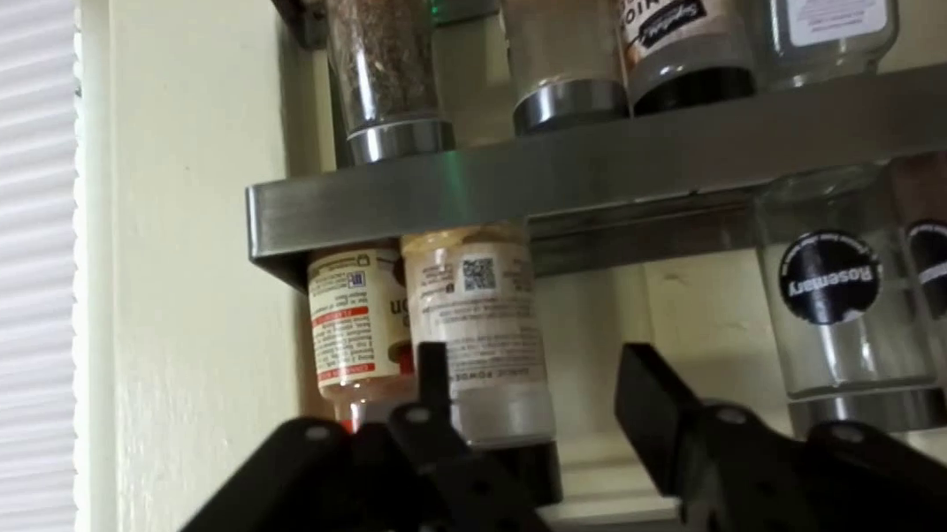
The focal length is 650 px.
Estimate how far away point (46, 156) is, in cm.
42.9
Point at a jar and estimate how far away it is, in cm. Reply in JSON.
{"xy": [564, 58], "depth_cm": 24.5}
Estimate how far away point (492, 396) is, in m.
0.20
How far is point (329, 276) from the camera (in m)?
0.24
